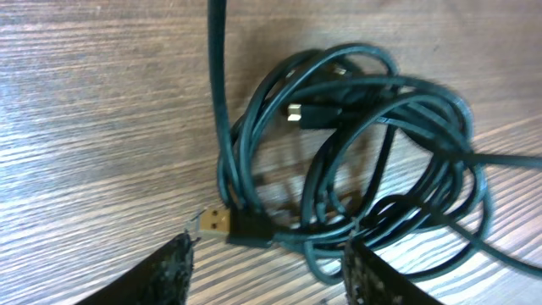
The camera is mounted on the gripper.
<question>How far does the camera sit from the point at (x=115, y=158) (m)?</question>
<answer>0.120 m.</answer>
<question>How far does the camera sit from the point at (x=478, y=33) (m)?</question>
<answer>0.208 m.</answer>
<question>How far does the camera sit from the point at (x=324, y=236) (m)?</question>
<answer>0.134 m.</answer>
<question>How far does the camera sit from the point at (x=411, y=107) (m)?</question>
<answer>0.133 m.</answer>
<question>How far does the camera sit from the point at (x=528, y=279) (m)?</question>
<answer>0.284 m.</answer>
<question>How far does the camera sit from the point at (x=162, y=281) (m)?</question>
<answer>0.069 m.</answer>
